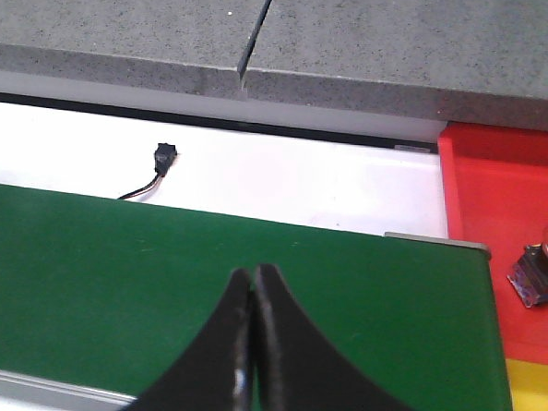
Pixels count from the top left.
1. The small black plug is to the right of the end effector, true?
Nope
2. How far ahead along the tool axis is the small black plug from the TCP (inches)? Number only.
15.2
